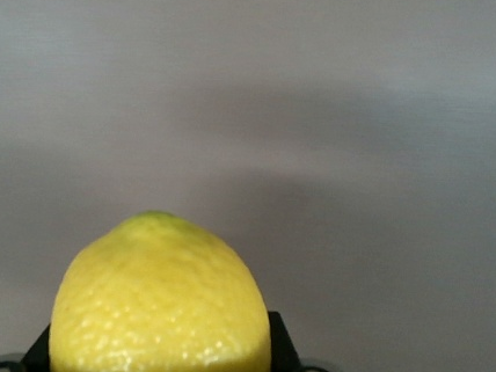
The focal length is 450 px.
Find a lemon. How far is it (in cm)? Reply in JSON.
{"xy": [160, 323], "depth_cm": 10.5}
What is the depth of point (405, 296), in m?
0.276
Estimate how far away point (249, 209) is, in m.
0.264
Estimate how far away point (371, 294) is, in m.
0.275
